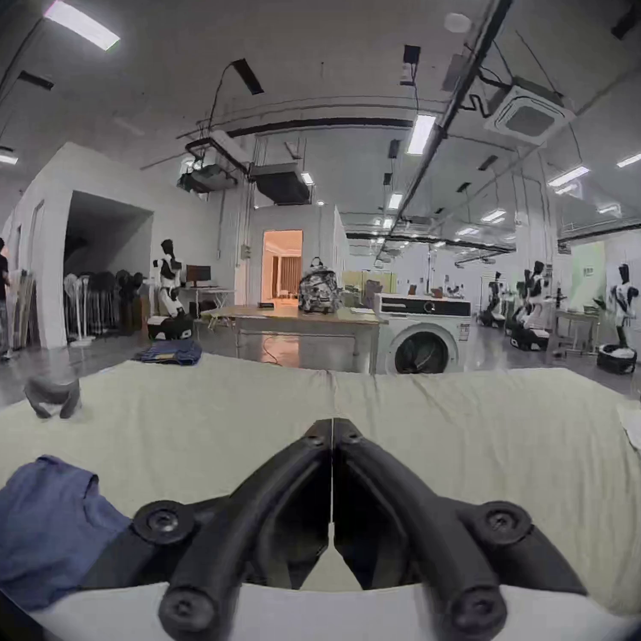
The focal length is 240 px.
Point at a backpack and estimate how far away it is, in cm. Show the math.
Pixel: (318, 284)
Edges: (299, 285), (337, 285)
Size in pixels = 337 - 299 = 38 px
Real size: about 23.4 cm
Depth = focal length * real size / size in pixels = 240 * 23.4 / 38 = 147.8 cm
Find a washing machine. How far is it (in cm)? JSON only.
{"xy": [423, 337], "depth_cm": 146.0}
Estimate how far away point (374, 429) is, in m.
0.523
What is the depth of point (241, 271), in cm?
610.2
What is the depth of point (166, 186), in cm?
406.5
